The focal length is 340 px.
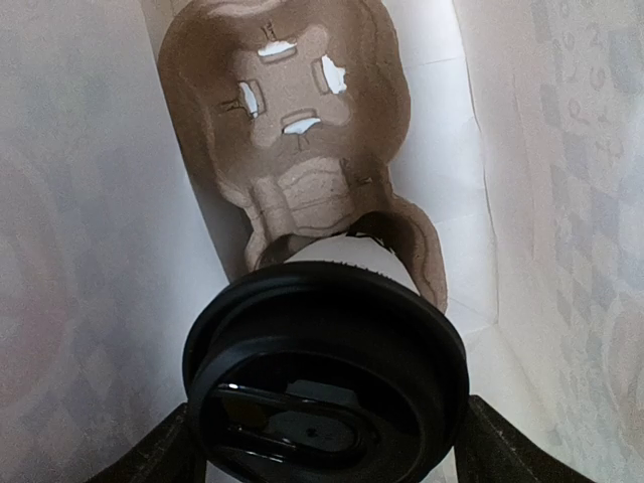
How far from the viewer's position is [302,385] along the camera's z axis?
76mm

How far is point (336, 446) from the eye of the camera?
0.268ft

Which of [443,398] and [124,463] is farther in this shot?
[443,398]

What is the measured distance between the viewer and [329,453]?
0.273 feet

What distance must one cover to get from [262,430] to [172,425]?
0.025 m

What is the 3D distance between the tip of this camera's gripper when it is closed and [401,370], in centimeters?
3.7

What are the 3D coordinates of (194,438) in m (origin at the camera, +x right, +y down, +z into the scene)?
(-0.038, 0.057, 0.081)

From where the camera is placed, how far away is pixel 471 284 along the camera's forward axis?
0.297 meters

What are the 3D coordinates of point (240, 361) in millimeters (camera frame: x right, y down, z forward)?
(-20, 28, 73)

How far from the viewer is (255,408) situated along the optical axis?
0.079m

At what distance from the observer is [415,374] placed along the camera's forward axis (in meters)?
0.072

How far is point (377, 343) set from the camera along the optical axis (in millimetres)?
73

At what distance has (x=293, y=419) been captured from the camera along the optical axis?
0.259 ft

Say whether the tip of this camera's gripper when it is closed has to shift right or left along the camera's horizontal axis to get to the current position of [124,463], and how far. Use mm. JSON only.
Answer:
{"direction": "left", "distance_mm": 47}

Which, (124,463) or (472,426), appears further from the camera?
(472,426)

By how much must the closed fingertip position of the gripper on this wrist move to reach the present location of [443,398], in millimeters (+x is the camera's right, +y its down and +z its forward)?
(28, -13, -14)

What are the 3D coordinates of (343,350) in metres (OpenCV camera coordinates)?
(0.003, 0.024, 0.070)

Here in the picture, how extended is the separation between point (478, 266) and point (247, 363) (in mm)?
269

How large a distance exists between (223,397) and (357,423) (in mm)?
34

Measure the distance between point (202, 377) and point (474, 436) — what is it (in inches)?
2.91

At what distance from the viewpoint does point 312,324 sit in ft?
0.244

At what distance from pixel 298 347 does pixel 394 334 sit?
0.077ft
